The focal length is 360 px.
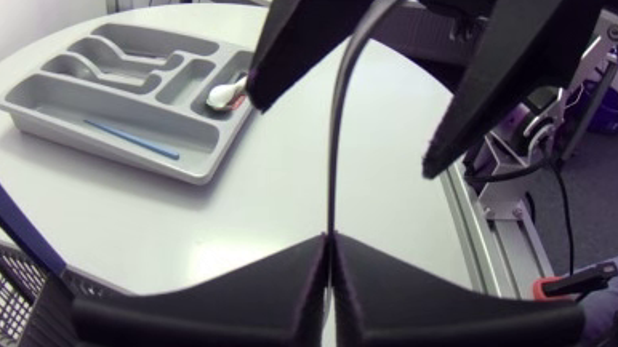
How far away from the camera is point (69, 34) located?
642mm

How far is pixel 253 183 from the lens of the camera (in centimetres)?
40.1

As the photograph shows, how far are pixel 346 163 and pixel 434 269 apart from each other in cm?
16.8

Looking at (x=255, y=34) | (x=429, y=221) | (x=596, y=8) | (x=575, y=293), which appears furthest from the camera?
(x=255, y=34)

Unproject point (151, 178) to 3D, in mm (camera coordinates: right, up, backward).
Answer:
(-179, -7, -386)

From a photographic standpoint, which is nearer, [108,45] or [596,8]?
[596,8]

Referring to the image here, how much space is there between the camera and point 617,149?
1922 mm

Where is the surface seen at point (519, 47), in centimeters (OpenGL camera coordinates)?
(5.0, 3.0, -7.2)

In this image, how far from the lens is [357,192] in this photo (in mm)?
408

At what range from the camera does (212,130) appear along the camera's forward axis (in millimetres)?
414

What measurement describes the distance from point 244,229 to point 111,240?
0.14m

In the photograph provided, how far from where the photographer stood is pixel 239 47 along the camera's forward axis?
0.55m

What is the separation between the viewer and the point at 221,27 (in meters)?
0.70

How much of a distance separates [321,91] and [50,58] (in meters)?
0.45

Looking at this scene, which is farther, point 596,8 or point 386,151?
point 386,151

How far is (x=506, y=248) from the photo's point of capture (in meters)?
0.32

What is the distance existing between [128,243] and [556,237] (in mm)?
1617
